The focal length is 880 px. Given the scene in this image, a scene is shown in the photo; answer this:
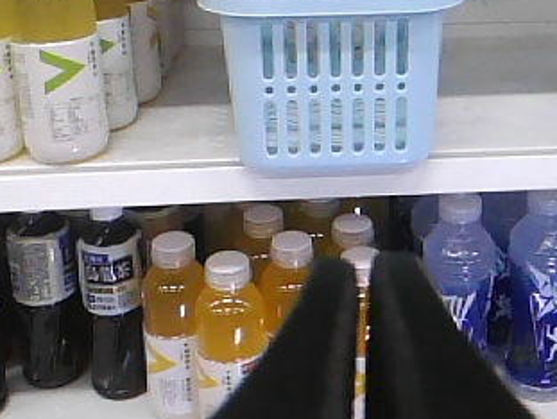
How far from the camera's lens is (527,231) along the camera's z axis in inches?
33.26

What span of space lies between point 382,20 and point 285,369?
559 millimetres

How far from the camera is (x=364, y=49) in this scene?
0.634 m

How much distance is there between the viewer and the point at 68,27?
0.685 m

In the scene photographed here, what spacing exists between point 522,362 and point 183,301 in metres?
0.341

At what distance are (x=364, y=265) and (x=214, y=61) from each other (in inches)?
34.21

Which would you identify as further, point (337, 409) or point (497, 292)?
point (497, 292)

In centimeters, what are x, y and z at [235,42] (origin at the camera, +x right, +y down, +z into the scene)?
(-3.2, -12.0, 63.4)

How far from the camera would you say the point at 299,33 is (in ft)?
2.053

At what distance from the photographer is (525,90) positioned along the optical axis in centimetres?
84.5

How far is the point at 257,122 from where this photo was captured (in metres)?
0.666

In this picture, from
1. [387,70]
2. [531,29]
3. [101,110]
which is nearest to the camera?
[387,70]

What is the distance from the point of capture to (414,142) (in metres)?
0.676

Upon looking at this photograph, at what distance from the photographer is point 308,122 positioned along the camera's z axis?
66.5 centimetres

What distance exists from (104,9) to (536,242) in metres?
0.451

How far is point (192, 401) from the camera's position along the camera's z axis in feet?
2.875

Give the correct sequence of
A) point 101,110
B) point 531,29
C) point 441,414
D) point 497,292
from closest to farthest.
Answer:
point 441,414 → point 101,110 → point 497,292 → point 531,29

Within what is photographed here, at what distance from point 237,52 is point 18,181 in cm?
21.1

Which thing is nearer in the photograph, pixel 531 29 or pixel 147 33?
pixel 147 33

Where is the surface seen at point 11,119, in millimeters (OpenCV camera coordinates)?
(-210, -73, 721)

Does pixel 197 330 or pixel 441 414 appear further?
pixel 197 330

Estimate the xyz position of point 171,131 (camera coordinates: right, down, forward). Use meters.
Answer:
(-0.095, -0.069, 0.789)
